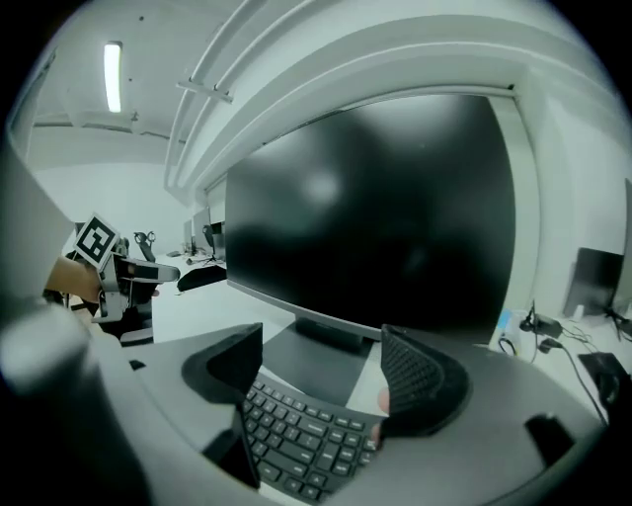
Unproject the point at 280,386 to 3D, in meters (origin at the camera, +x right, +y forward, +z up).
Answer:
(-0.060, 0.187, -0.217)

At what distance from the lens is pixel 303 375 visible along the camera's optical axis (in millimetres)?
222

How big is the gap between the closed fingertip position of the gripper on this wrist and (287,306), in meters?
0.161

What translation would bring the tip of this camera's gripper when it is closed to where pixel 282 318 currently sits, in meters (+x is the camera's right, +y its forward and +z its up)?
(-0.099, 0.308, -0.147)

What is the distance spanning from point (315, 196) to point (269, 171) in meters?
0.124

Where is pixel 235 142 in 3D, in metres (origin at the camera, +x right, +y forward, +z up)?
(-0.751, 1.073, 0.982)

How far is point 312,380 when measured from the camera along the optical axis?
0.688ft

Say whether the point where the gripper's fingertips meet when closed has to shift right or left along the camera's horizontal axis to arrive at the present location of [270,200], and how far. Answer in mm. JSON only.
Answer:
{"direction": "left", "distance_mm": 81}

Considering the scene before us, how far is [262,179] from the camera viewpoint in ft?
0.873

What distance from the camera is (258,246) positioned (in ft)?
0.937

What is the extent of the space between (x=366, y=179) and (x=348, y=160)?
38 millimetres

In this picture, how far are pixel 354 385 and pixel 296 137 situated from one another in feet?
1.413

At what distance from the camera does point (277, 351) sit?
278mm

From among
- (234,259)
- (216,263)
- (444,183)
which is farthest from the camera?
(216,263)

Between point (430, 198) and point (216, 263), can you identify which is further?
point (216, 263)

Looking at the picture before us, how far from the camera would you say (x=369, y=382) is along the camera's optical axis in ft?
0.669

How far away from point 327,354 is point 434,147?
14.86 inches

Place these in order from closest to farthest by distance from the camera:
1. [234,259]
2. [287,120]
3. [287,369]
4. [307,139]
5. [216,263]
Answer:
[307,139] < [287,369] < [234,259] < [287,120] < [216,263]

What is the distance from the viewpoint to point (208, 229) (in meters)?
0.992

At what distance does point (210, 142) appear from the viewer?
1199 mm

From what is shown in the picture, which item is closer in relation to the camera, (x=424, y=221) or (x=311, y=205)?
(x=424, y=221)

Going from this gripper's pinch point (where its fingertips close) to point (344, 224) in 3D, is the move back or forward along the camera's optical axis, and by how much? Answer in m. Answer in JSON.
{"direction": "forward", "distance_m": 0.082}

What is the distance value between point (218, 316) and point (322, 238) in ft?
1.448

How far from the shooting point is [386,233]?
16.2 cm

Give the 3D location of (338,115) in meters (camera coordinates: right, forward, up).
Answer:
(0.029, 0.174, 0.201)

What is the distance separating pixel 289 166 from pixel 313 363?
0.362 meters

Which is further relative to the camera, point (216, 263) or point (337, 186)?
point (216, 263)
